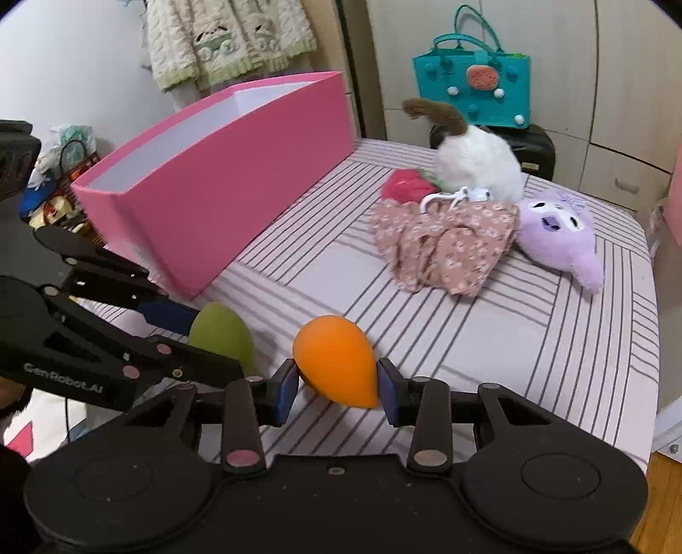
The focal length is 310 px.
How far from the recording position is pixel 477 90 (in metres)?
0.62

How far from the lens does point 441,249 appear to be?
0.621ft

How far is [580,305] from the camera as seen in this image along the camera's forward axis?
179 mm

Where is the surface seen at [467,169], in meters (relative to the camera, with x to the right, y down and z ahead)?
(0.098, -0.094, 0.209)

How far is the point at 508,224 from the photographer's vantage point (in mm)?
172

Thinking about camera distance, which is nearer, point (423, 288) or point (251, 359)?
point (251, 359)

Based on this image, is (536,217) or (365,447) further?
(536,217)

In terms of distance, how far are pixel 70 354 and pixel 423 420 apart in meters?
0.13

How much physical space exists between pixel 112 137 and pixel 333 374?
5.061 ft

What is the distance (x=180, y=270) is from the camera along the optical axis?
22.9 cm

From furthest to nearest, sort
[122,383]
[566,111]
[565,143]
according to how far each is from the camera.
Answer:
1. [565,143]
2. [566,111]
3. [122,383]

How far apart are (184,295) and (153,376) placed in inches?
5.27

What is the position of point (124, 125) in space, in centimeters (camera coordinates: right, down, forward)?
(-96.3, -78.0, 105.1)

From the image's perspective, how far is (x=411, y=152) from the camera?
1.186 ft

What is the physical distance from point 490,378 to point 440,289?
7.4 cm

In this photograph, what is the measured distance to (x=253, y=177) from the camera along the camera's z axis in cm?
26.1

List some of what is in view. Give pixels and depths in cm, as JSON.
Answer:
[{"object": "floral cloth", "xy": [443, 243], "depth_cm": 19.1}, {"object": "teal bag", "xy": [477, 85], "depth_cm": 58.9}, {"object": "purple plush", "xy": [559, 238], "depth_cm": 18.2}, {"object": "orange egg-shaped sponge", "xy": [336, 360], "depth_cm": 13.7}, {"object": "open pink box", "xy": [212, 179], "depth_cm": 22.5}, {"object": "green sponge", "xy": [222, 336], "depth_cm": 16.3}]

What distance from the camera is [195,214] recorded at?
223 mm
